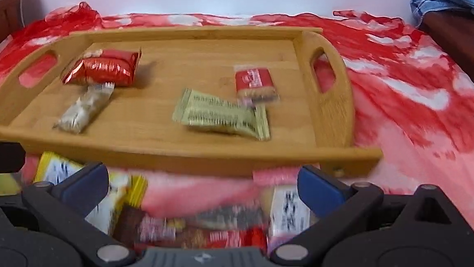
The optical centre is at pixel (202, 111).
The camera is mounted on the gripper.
Q: where is the green sachet relative to the camera? answer as x, y, z in meters, using x right, y down, z forward.
A: [-0.005, 0.016, 0.251]
